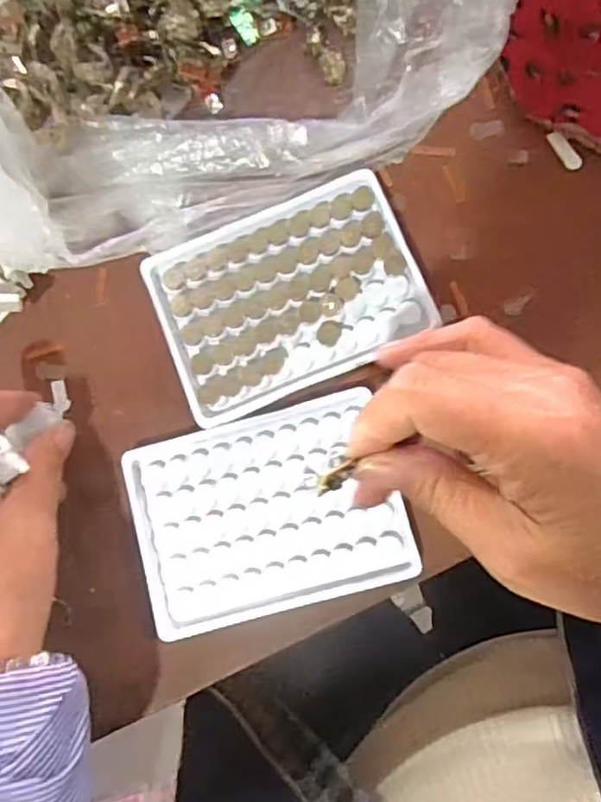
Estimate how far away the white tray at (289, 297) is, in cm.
32.9
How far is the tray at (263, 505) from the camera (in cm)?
31.9
